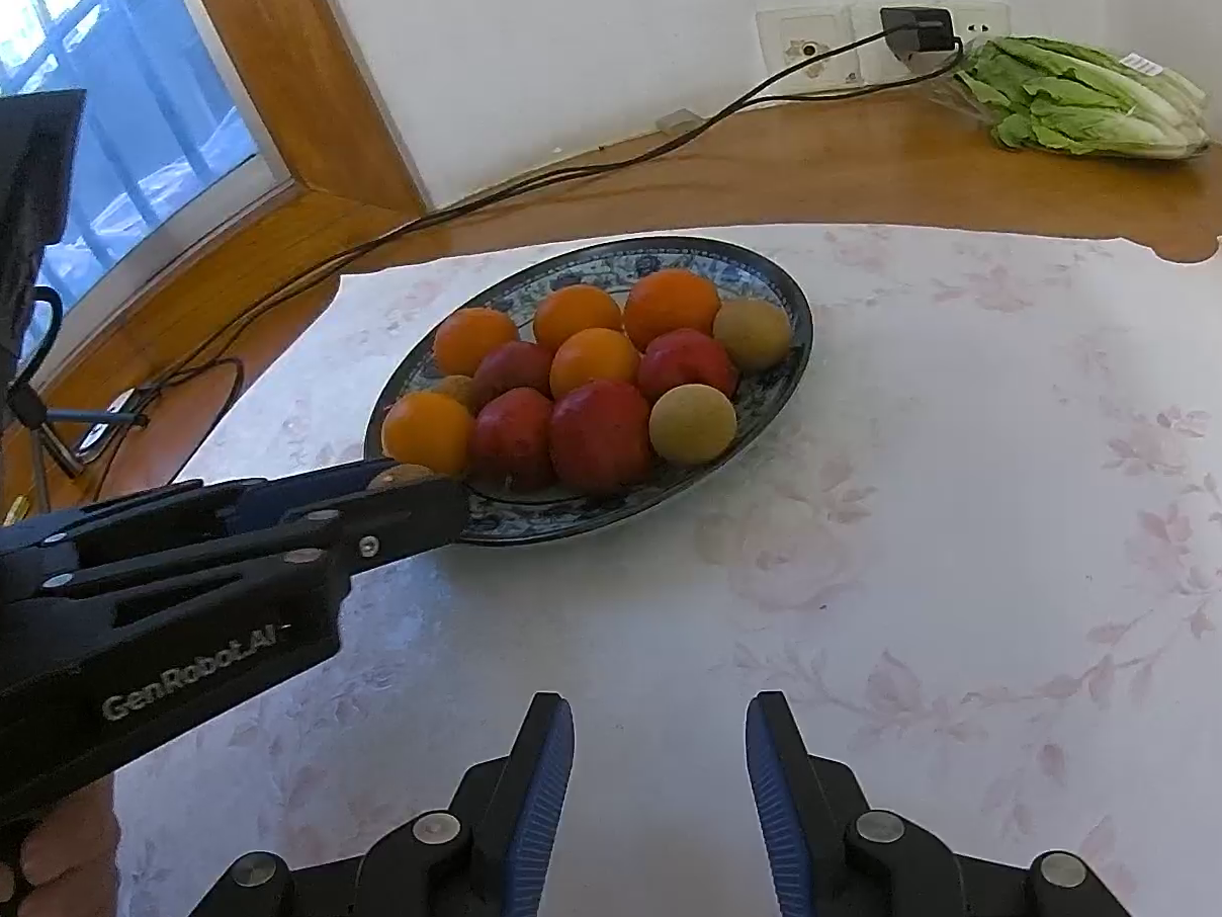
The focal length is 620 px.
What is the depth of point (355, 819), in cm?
15.2
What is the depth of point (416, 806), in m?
0.151
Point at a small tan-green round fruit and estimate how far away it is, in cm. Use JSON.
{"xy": [692, 420], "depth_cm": 16.6}
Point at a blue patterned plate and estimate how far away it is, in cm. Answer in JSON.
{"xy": [501, 516], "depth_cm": 19.6}
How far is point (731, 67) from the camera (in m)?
0.426
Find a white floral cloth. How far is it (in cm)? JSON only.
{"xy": [1057, 558], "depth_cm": 14.6}
